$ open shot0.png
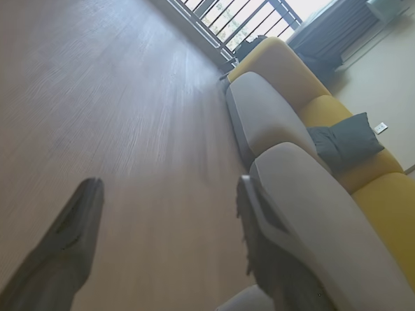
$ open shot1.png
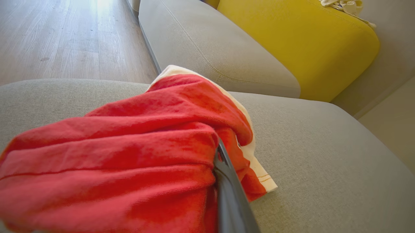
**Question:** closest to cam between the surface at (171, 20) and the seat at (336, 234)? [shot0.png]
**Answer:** That would be the seat at (336, 234).

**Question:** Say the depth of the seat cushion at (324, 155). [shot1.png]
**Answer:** Around 31 cm.

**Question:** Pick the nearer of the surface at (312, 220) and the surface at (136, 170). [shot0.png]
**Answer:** The surface at (136, 170) is closest.

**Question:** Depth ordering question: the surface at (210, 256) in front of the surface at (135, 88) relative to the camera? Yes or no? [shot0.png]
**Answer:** yes

